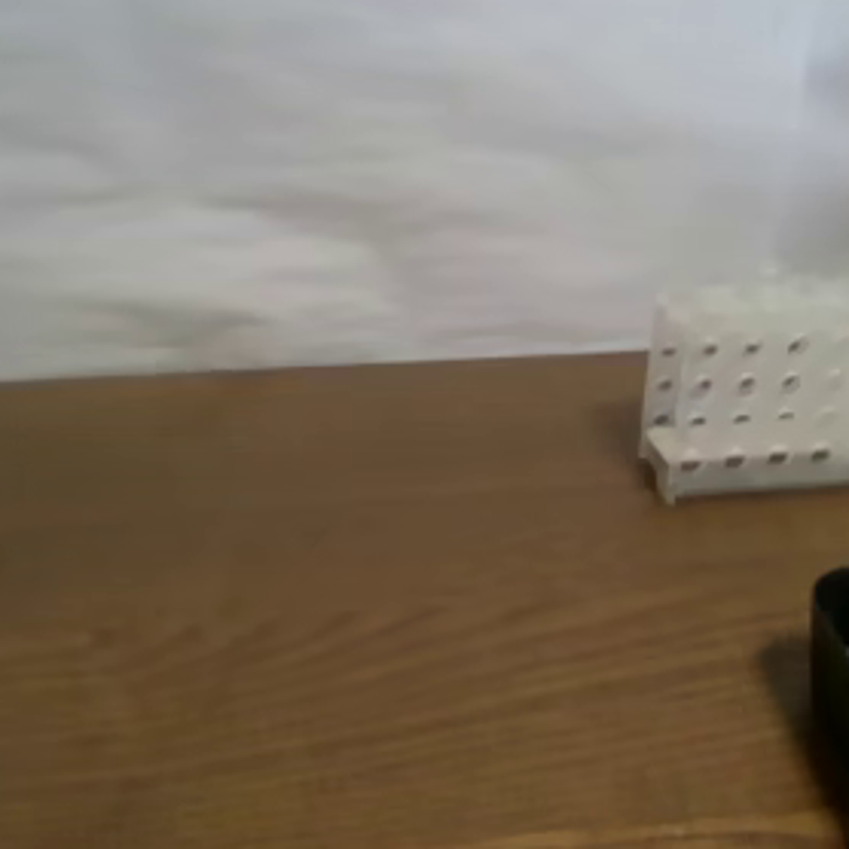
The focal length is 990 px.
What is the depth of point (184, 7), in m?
0.53
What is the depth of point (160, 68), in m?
0.54
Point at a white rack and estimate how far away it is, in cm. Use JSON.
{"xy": [826, 380], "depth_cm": 46.4}
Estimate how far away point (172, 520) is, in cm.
47.7
